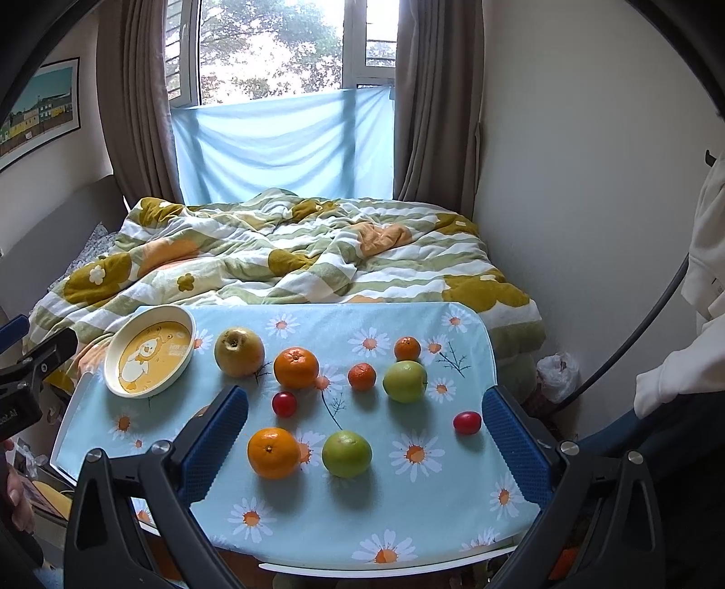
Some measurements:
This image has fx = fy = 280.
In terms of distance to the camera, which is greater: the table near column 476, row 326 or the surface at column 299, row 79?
The surface at column 299, row 79.
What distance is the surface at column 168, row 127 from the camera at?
~0.982m.
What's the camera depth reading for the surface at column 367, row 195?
~1.564m.
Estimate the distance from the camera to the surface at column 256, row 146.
~1.306m.
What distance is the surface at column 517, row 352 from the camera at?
~0.579m.
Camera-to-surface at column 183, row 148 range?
~1.207m.
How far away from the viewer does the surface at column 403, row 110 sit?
~1.106m.
